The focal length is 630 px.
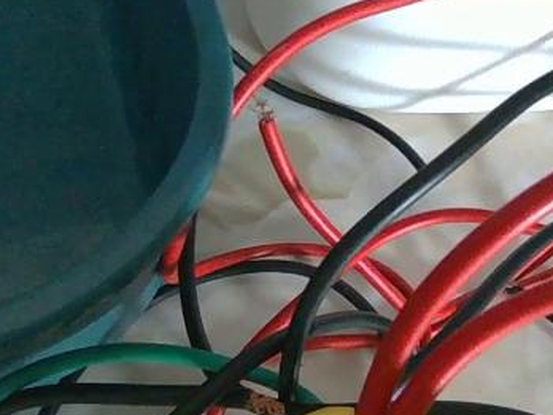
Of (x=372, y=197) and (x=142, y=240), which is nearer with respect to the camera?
(x=142, y=240)

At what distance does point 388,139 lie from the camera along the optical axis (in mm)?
183

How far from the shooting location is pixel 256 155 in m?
0.179

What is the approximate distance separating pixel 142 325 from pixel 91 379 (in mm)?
16

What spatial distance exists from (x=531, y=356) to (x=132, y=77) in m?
0.130

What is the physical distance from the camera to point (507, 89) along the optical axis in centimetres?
17.6

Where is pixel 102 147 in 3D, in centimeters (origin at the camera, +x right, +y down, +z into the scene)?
(-4.4, -1.6, 16.9)

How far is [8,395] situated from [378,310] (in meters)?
0.084

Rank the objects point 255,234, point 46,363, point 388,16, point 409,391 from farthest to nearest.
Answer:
point 255,234
point 388,16
point 46,363
point 409,391

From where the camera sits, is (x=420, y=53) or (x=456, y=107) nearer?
(x=420, y=53)

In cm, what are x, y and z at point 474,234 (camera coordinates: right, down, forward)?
(2.1, 0.3, 6.6)

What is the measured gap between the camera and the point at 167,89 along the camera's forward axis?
5.66 inches

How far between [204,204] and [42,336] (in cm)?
8.3

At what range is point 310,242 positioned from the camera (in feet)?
0.550

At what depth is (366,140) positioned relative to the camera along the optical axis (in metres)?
0.186

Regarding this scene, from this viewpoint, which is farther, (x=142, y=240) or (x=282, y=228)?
(x=282, y=228)

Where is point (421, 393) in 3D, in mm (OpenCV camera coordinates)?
(14, 18, 60)

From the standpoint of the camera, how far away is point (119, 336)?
0.143 metres

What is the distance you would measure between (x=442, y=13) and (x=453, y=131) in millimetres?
60

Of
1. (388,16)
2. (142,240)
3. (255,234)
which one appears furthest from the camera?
(255,234)

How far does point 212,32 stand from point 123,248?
0.140 feet

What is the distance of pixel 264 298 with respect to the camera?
0.520ft

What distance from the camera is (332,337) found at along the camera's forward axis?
0.151 meters
